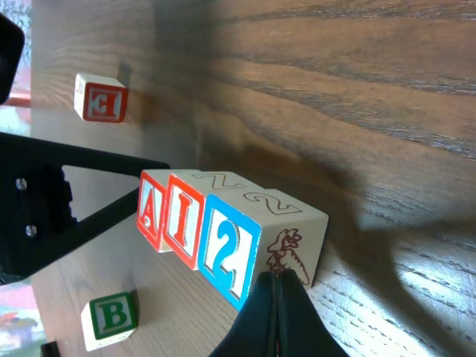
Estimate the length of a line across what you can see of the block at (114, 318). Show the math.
Physical size ≈ 3.9 cm
Edges: (82, 328), (135, 312)
Size in the image = √((135 - 82)² + (328 - 312)²) = 55 px
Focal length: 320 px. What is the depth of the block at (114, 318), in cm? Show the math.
Distance from the camera = focal length × physical size / size in the image = 320 × 3.9 / 55 = 22.7 cm
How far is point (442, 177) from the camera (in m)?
0.082
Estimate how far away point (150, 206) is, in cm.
14.6
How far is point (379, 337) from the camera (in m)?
0.096
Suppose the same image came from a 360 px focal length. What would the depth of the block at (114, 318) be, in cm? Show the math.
Distance from the camera = focal length × physical size / size in the image = 360 × 3.9 / 55 = 25.5 cm
